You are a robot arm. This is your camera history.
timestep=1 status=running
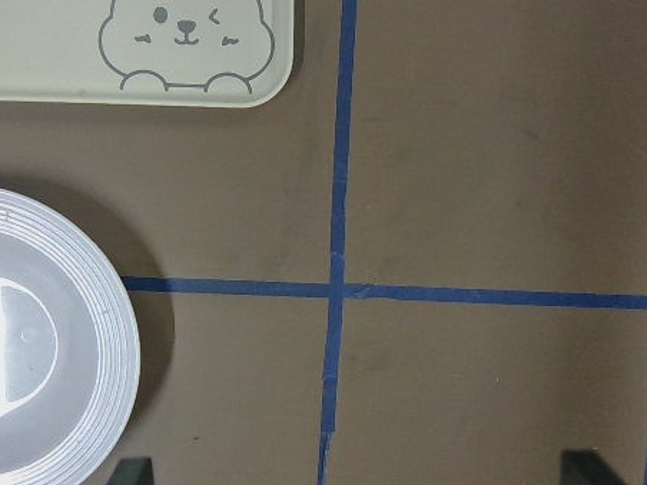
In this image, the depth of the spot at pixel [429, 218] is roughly 46.6 centimetres.
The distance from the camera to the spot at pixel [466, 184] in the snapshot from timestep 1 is 46.4 centimetres.
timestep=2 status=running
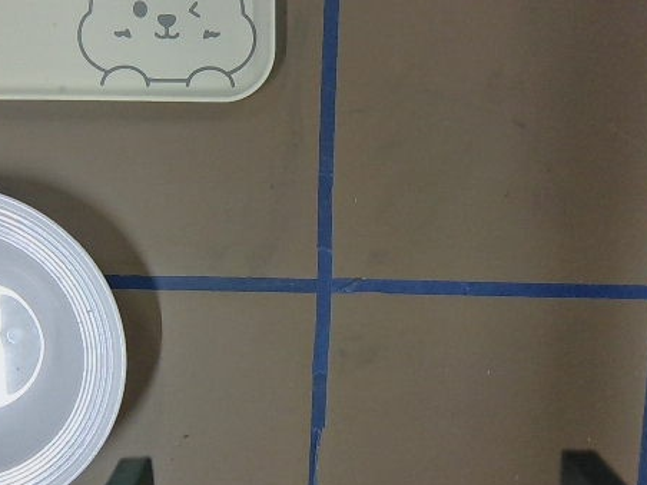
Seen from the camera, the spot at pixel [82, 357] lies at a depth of 43.5 centimetres.
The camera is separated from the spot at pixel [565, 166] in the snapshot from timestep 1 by 46.7 centimetres.
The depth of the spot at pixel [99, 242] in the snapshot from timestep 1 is 45.5 centimetres.
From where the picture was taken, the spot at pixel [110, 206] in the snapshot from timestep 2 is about 44.7 centimetres away.
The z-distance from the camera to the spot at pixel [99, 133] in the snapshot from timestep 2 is 44.0 centimetres.
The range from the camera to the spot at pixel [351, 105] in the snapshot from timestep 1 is 45.3 centimetres.
